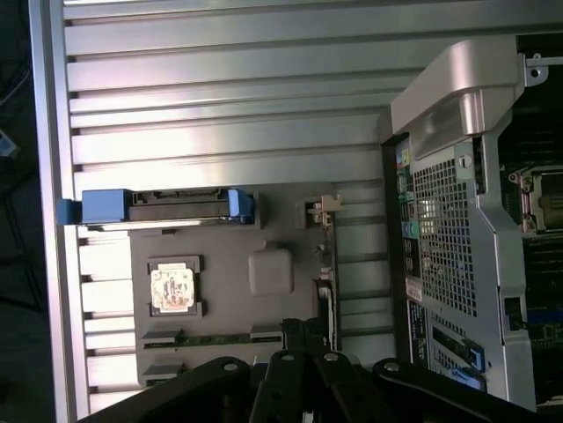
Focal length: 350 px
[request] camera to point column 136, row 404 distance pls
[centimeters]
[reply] Maybe 8 cm.
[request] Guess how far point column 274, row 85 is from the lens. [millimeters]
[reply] It's 376 mm away.
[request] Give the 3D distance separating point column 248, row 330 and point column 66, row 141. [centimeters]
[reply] About 28 cm.
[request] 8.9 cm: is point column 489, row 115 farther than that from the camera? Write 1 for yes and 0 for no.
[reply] 1
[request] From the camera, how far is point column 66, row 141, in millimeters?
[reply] Approximately 371 mm.
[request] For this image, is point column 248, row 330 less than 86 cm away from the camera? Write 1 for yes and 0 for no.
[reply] 1
